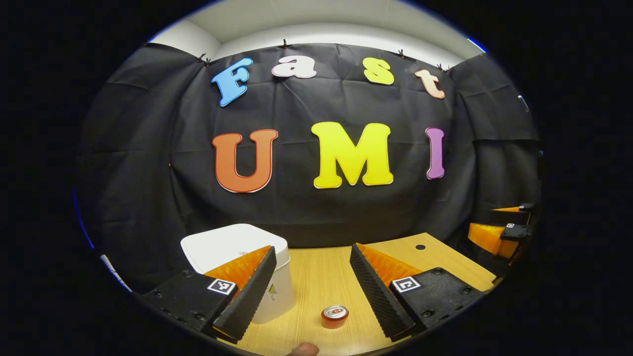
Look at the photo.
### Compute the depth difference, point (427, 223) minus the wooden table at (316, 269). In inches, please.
about 5.7 in

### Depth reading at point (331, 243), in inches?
about 26.4 in

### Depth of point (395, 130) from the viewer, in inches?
about 24.3 in

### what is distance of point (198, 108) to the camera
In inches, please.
about 23.3 in

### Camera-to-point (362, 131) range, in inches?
about 24.0 in

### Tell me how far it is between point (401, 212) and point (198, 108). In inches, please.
about 47.5 in

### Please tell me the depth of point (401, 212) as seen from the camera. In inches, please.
about 25.4 in

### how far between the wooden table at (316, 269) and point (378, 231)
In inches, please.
about 13.5 in

